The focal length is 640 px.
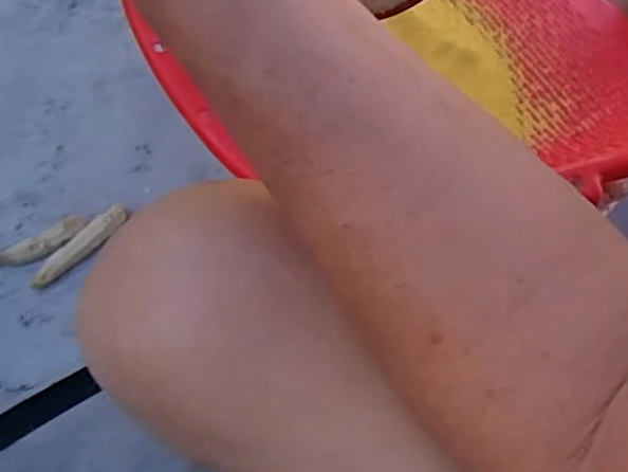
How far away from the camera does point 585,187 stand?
45.0 centimetres

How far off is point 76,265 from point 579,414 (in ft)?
2.193

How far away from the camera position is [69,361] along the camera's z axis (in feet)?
2.237

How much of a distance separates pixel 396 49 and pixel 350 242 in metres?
0.057

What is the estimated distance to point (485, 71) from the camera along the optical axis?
24.61 inches

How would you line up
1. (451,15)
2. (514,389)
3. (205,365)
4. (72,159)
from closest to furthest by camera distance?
(514,389)
(205,365)
(451,15)
(72,159)

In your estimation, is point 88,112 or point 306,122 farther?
point 88,112

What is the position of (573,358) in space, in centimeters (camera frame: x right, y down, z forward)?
(6.2, 2.9, 15.3)

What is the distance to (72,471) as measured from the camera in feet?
2.055

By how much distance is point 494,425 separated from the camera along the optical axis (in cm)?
15.7

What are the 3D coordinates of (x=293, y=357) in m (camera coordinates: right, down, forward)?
(-0.006, 0.036, 0.191)

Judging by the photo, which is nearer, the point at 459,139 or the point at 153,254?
the point at 459,139

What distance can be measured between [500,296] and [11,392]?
2.143 ft

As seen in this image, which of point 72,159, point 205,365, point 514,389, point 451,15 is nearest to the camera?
point 514,389

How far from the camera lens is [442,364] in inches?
6.27

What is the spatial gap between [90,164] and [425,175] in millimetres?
705

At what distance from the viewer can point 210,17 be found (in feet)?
0.522

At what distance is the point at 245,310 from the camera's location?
19.1 cm

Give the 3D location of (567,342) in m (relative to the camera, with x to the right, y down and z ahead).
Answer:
(0.061, 0.026, 0.154)

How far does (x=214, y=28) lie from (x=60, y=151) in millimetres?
707

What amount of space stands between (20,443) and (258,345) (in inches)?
21.86

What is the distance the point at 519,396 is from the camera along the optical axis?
15.3 centimetres

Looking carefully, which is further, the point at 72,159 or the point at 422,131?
the point at 72,159
